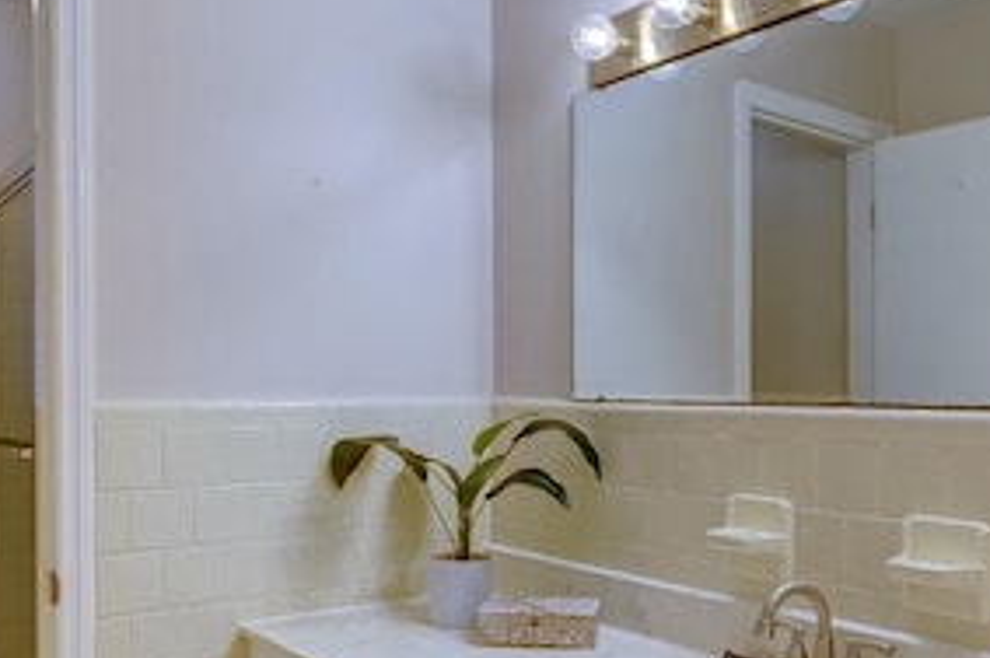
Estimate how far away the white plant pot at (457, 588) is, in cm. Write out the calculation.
Opposite edges: (458, 557), (458, 630)
Real span ≈ 13.3 cm
Span in the image = 630 − 557 = 73 px
Focal length ≈ 1030 px
Distance = focal length × real span ÷ span in the image = 1030 × 13.3 ÷ 73 = 187.7 cm
